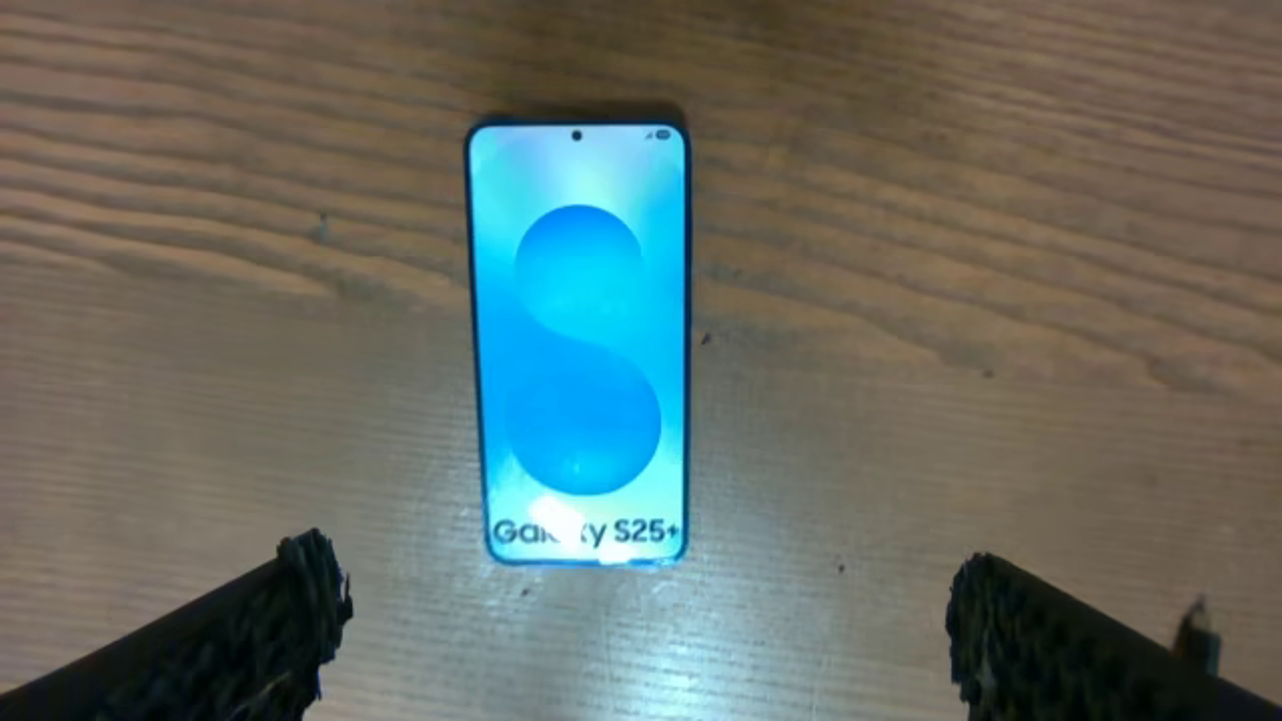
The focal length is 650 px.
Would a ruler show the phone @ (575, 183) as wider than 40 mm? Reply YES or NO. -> YES.
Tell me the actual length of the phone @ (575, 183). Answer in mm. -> 154
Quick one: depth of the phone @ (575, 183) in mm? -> 214
